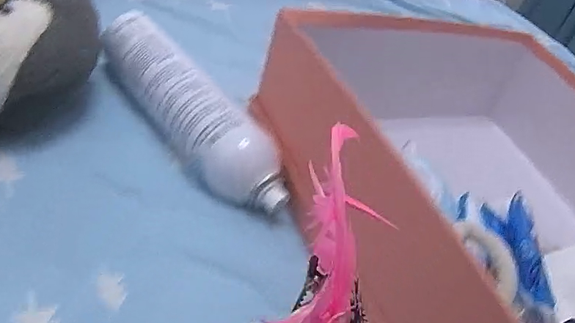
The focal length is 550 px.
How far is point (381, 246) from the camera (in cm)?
32.7
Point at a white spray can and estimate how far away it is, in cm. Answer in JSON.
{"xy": [221, 143], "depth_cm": 38.9}
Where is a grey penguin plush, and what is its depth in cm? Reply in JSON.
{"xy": [17, 45], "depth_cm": 33.5}
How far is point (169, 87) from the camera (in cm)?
41.5
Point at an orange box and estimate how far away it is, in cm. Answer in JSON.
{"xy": [490, 108], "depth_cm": 60.3}
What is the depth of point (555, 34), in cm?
225.5
